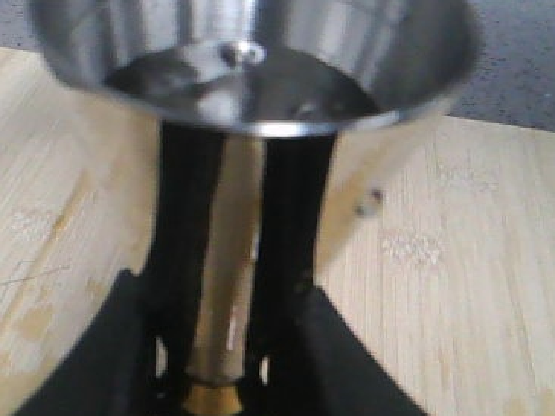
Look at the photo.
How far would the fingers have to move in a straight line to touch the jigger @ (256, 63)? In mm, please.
42 millimeters
